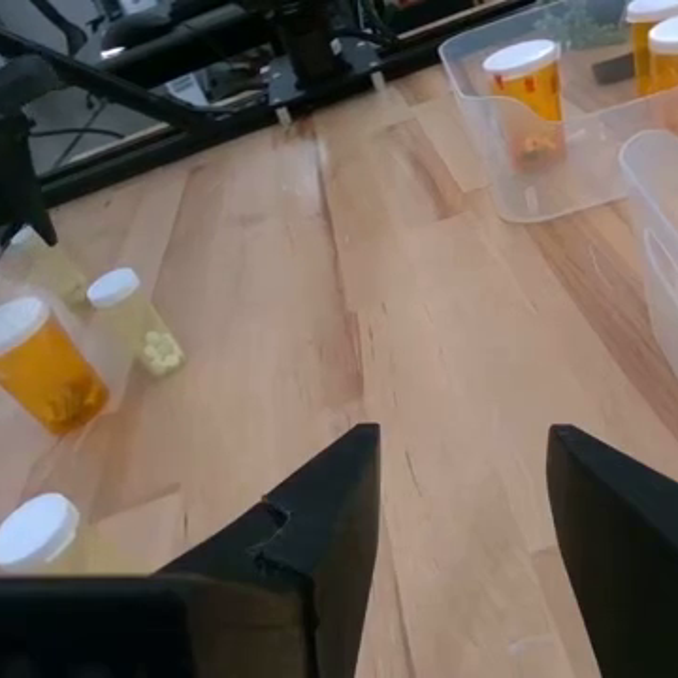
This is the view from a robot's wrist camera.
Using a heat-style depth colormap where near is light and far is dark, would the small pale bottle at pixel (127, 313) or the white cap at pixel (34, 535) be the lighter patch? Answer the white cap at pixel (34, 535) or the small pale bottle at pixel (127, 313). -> The white cap
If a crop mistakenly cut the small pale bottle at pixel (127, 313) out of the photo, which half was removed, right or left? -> Left
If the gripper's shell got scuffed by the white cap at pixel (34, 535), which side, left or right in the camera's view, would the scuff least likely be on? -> Right
